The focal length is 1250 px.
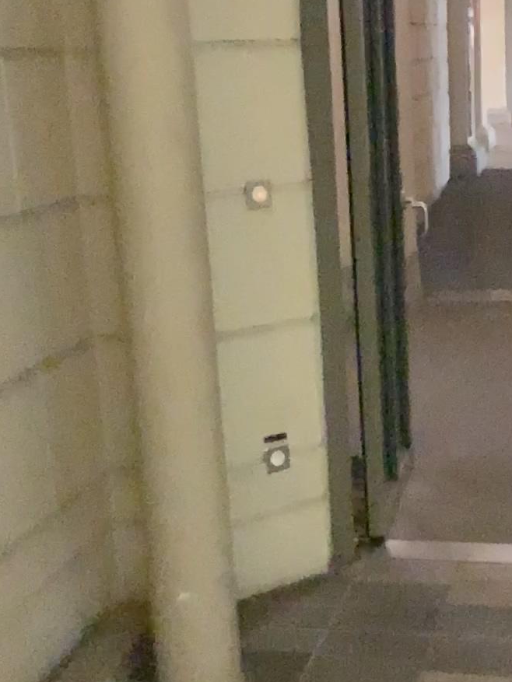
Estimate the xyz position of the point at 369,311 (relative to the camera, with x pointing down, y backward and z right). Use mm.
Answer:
(-94, -3958, 363)

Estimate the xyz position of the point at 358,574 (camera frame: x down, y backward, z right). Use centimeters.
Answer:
(73, -386, 32)

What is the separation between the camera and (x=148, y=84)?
9.25 feet

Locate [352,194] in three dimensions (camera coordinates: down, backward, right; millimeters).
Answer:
(-451, -3846, 298)

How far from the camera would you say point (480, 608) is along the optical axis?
3.53 metres

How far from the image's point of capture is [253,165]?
3.51m

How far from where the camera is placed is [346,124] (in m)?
3.81

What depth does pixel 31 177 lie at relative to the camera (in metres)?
3.26

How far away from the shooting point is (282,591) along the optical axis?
3.76m

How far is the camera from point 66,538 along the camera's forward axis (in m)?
3.51

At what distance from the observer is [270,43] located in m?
3.49

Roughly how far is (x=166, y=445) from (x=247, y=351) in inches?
24.0

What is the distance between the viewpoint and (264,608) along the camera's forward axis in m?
3.66
